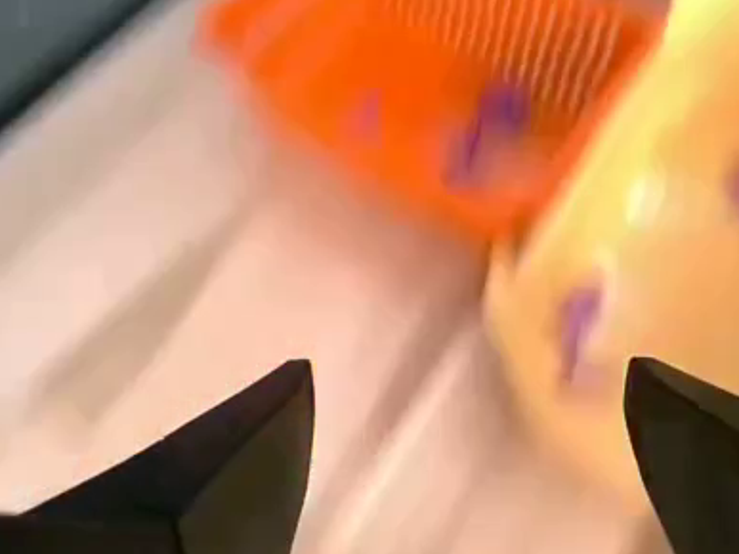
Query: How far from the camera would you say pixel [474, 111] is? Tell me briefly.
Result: About 28.2 cm from the camera.
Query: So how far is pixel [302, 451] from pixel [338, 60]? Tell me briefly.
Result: approx 24.3 cm
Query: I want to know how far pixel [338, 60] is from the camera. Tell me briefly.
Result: About 30.1 cm from the camera.
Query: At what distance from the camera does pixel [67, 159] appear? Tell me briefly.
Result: Looks like 29.1 cm.
